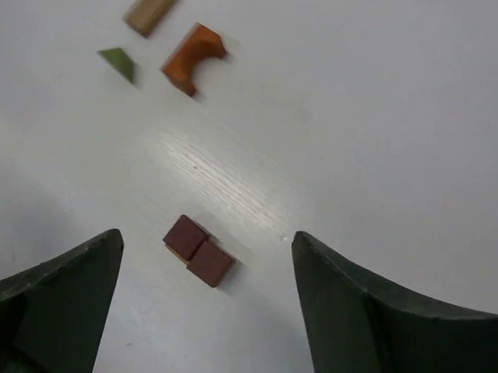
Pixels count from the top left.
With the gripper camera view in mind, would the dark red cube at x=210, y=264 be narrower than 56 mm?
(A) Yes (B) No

A

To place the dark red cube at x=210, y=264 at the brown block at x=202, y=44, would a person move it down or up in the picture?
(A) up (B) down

A

